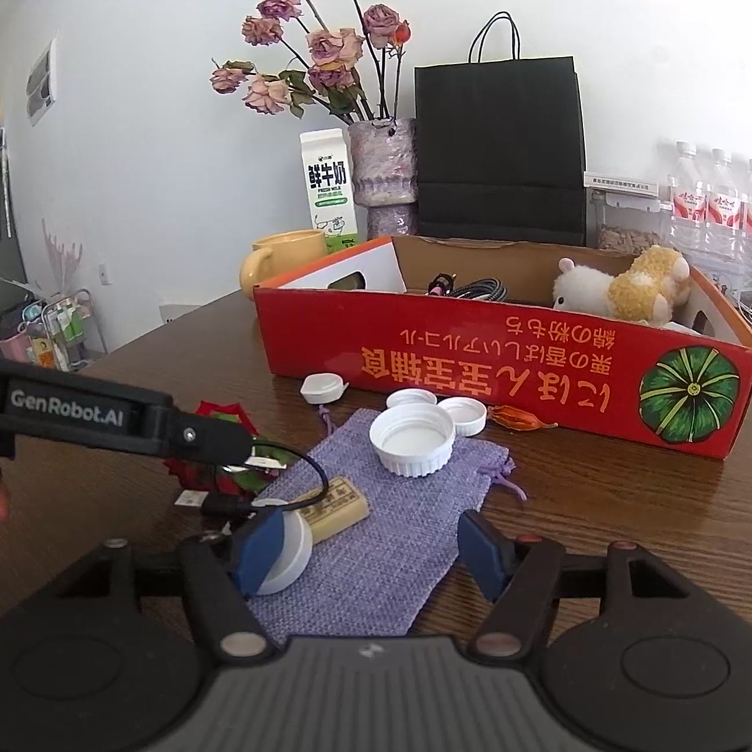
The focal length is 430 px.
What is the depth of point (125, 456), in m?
0.25
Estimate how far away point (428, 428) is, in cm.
21.4
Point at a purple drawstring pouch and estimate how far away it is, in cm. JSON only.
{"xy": [390, 519], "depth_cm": 18.4}
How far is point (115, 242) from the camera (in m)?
1.24
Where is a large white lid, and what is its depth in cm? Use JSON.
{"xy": [413, 438], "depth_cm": 21.2}
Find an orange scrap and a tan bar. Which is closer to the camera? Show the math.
Orange scrap: pixel (521, 418), depth ≈ 23.2 cm
Tan bar: pixel (334, 508), depth ≈ 18.0 cm
Compare the depths: 18.0 < 23.2
Closer: tan bar
